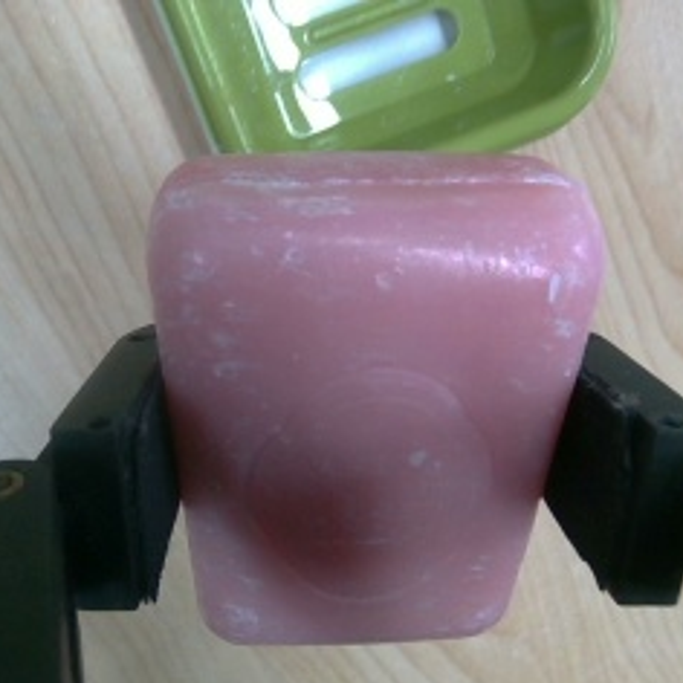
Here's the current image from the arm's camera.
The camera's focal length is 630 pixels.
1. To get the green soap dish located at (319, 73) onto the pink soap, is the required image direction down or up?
Down
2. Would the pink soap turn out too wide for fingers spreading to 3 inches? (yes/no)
No
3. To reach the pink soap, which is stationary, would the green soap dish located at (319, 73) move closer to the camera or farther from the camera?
Closer
